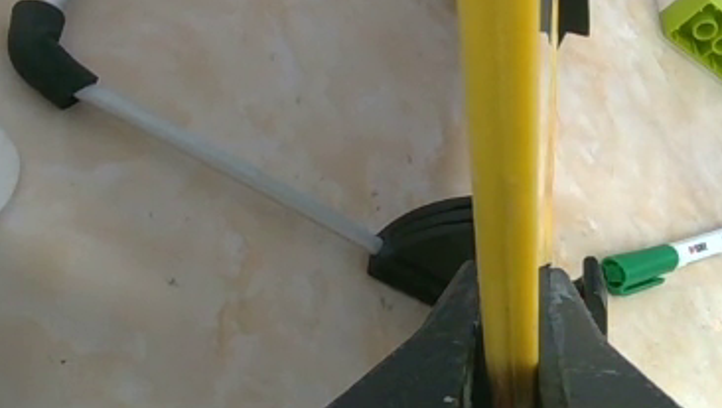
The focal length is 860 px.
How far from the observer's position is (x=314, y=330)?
213 mm

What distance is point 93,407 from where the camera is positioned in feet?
0.578

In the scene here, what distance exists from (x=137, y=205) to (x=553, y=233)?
144 millimetres

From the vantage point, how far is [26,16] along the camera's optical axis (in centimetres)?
20.2

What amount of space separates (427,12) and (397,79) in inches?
1.70

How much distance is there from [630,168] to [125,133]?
21.1cm

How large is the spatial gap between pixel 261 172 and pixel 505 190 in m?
0.155

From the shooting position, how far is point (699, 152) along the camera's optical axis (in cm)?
38.9

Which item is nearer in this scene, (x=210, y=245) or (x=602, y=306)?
(x=210, y=245)

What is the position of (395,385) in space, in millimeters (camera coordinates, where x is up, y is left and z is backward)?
(-20, -4, -95)

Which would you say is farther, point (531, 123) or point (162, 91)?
point (162, 91)

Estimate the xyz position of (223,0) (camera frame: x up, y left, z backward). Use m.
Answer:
(0.059, 0.038, -0.254)

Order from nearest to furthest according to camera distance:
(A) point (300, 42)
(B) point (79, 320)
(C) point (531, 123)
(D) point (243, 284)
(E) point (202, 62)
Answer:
(C) point (531, 123) < (B) point (79, 320) < (D) point (243, 284) < (E) point (202, 62) < (A) point (300, 42)

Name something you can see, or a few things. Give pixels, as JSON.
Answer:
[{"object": "wire stand", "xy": [233, 166]}]

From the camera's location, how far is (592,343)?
106 mm

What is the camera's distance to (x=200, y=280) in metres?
0.203

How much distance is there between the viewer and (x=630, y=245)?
1.029ft

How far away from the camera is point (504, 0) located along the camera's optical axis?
0.063 meters
